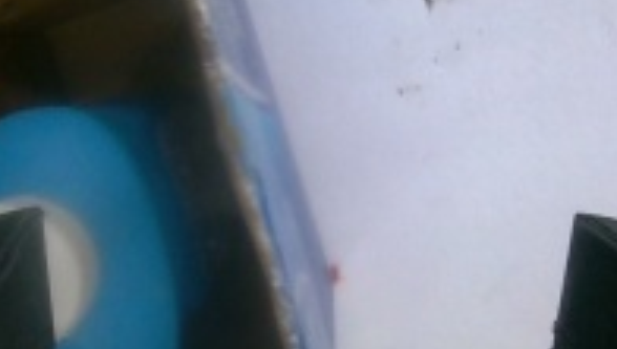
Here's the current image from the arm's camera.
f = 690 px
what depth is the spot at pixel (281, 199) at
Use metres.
0.202 metres.
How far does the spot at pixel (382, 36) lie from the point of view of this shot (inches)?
12.4 inches.
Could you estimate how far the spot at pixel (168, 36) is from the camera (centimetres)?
31.0 centimetres.
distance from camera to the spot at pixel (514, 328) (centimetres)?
34.0 centimetres.
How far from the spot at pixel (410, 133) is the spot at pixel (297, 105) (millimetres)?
54 millimetres.
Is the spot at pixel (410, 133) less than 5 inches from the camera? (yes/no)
No.
